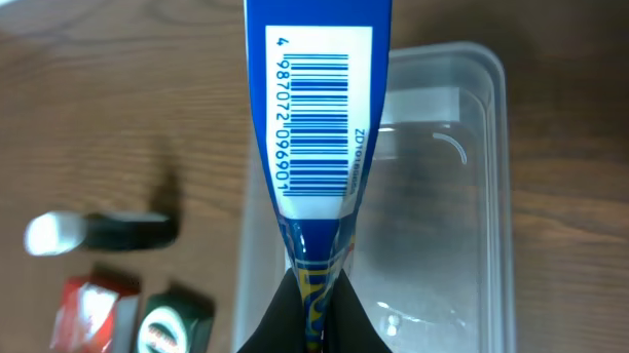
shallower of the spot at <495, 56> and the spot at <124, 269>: the spot at <495, 56>
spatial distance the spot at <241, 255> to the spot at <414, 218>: 0.158 m
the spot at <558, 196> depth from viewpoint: 0.210 m
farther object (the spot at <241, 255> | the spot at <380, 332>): the spot at <241, 255>
